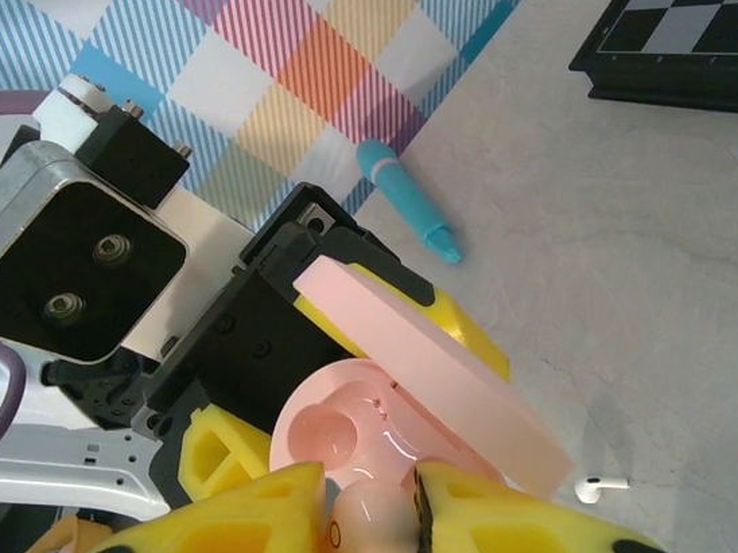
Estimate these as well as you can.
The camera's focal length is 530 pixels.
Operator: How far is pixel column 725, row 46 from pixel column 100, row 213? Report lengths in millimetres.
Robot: 422 millimetres
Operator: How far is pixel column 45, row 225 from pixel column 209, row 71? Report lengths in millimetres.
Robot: 538 millimetres
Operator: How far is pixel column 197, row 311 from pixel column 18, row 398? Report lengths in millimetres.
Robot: 141 millimetres
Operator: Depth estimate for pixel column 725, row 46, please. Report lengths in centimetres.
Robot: 36.8 centimetres
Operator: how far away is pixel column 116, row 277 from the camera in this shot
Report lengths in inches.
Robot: 4.9 inches
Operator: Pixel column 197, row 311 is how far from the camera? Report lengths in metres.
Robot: 0.168 metres
